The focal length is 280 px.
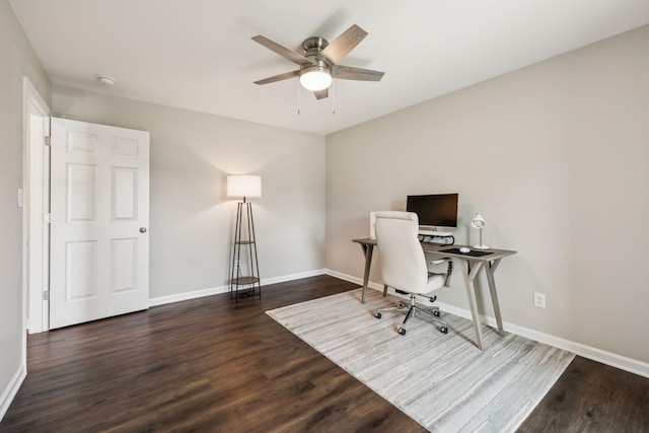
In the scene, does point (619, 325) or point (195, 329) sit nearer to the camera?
point (619, 325)

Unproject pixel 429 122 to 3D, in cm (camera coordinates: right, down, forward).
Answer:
(125, -113, 330)

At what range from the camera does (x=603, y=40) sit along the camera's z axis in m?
2.12

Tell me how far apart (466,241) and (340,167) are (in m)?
2.37

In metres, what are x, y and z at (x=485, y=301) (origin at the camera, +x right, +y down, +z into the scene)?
(1.61, 0.85, 2.77)

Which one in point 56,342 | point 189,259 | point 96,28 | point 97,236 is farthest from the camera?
point 189,259

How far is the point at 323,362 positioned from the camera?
2.14 meters

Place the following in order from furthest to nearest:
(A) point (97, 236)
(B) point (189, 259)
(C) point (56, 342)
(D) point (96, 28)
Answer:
1. (B) point (189, 259)
2. (A) point (97, 236)
3. (C) point (56, 342)
4. (D) point (96, 28)

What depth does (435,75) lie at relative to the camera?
269cm

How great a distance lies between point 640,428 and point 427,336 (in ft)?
4.25

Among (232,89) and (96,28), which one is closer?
(96,28)

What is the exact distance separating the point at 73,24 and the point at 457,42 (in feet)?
9.20

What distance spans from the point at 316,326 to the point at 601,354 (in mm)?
2312

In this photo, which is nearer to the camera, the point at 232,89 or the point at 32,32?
the point at 32,32

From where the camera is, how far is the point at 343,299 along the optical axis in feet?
11.6

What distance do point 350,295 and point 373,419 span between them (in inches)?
83.9

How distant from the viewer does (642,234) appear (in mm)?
1978

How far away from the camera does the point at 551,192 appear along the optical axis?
2389 mm

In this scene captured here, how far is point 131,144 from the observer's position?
309cm

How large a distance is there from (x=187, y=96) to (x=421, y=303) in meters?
3.66

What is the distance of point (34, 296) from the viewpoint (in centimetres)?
262

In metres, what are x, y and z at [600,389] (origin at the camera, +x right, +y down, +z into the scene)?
(1.82, 1.14, 1.82)

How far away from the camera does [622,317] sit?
6.78 ft
